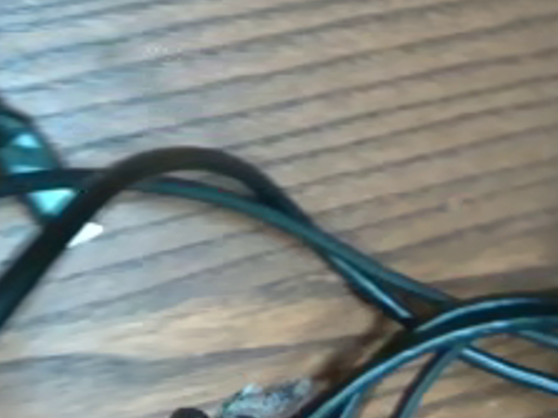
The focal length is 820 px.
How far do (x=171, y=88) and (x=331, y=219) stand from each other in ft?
0.17

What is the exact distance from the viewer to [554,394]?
233mm

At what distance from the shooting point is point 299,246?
199 millimetres

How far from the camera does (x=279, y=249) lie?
0.20 metres

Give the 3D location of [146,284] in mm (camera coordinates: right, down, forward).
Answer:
(-29, 16, 178)

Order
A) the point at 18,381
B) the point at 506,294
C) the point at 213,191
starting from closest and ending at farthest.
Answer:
the point at 18,381 → the point at 213,191 → the point at 506,294

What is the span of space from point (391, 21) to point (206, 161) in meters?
0.07

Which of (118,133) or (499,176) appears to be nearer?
(118,133)

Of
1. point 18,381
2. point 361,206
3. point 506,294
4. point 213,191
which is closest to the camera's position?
point 18,381

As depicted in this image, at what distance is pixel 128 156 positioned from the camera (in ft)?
0.58

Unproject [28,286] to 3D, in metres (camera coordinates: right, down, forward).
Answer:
(-0.051, 0.016, 0.165)

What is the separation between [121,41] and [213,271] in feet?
0.18

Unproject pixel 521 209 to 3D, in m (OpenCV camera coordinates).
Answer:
(0.069, 0.000, 0.238)

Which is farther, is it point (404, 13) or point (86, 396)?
point (404, 13)

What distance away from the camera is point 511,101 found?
0.24 meters

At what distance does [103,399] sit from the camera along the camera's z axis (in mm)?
173

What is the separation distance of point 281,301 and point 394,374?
0.04 meters

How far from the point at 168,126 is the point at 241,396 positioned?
2.53 inches

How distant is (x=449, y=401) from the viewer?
22.2 centimetres

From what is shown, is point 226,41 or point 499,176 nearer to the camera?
point 226,41

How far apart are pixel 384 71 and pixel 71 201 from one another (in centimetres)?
9.0

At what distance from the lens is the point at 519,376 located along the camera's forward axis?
226 mm

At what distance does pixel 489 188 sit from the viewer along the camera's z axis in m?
0.23
